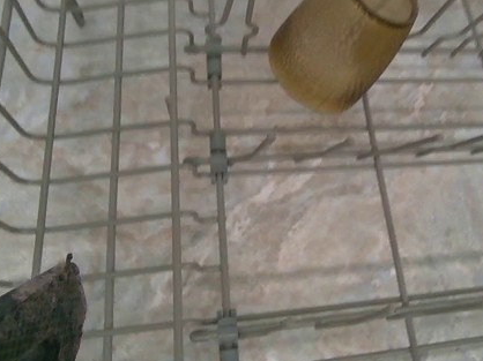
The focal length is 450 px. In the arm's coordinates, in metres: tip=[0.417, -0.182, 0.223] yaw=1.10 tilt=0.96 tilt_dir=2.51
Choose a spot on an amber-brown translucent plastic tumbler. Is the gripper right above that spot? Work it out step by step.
Amber-brown translucent plastic tumbler: pixel (343, 35)
Going straight down, the gripper lands at: (233, 329)
Error right in the image ≈ 0.049 m
Error up in the image ≈ 0.151 m
Image right, in the arm's axes = (cos(yaw), sin(yaw)) = (cos(1.10), sin(1.10)) = (0.454, 0.891)
Image up, in the arm's axes = (-sin(yaw), cos(yaw)) = (-0.891, 0.454)
Move = error right * image right + error up * image up = 0.049 * (0.454, 0.891) + 0.151 * (-0.891, 0.454) = (-0.112, 0.112) m
New position = tip + move = (0.417, -0.182) + (-0.112, 0.112) = (0.305, -0.070) m
Distance to move = sqrt((-0.112)^2 + 0.112^2) = 0.158 m
Lined up (within 0.02 m)? 0.158 >= 0.02, so no
